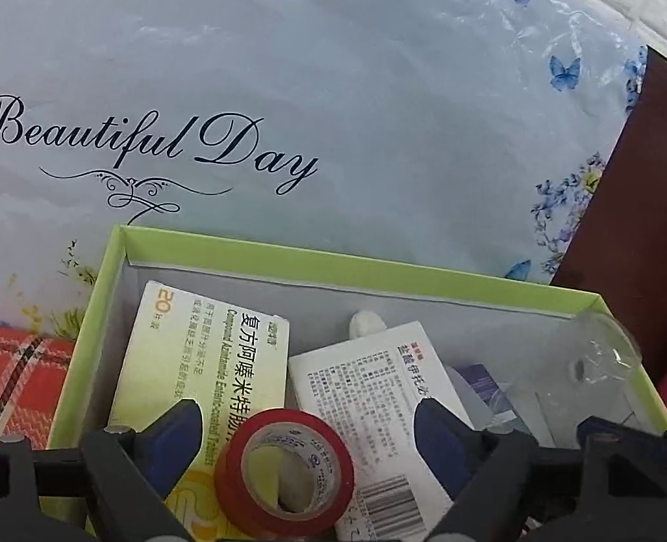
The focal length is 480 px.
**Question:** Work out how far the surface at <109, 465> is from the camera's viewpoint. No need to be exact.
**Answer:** About 0.08 m from the camera.

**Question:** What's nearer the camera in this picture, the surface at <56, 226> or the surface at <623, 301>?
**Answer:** That's the surface at <56, 226>.

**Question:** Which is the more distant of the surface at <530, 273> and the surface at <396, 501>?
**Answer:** It's the surface at <530, 273>.

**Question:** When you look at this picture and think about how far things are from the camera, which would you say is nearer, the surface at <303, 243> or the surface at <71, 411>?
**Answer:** The surface at <71, 411> is the nearer one.

